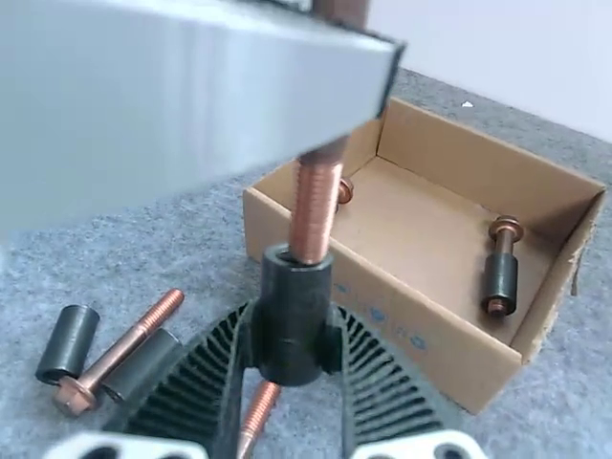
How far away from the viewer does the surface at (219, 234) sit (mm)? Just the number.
278
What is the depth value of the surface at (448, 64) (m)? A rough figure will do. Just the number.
0.45
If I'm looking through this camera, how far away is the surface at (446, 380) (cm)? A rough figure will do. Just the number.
20
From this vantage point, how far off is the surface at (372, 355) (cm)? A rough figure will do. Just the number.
10
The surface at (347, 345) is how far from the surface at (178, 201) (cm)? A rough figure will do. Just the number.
22
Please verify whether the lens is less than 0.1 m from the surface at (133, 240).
no
